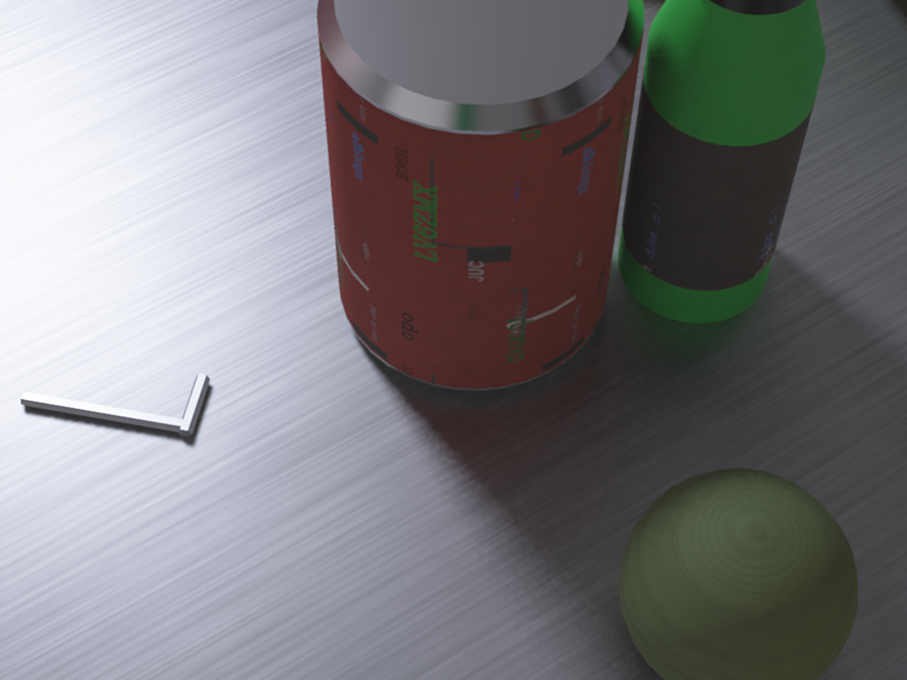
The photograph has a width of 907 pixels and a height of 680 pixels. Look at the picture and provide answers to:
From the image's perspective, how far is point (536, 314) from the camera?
1.385ft

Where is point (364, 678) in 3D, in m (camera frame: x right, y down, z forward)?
(-0.021, 0.081, 0.403)

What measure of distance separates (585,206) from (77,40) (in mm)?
202

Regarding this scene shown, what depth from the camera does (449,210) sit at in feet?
1.261

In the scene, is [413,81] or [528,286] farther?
[528,286]

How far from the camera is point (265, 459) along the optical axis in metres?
0.437

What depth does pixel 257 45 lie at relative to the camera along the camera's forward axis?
1.711 ft

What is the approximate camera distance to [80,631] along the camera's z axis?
41.0cm

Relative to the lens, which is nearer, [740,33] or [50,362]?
[740,33]

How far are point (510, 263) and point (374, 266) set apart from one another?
0.037 metres

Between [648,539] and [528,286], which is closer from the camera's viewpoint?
[648,539]

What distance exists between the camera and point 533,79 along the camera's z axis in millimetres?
365

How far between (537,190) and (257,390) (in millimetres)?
109

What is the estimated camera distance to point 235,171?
0.493m

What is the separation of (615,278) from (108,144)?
154mm

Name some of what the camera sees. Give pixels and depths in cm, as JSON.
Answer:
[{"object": "hex key", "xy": [128, 415], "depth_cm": 44.1}]

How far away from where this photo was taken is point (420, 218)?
0.390m

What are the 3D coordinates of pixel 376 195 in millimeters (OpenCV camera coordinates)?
(-18, -34, 392)
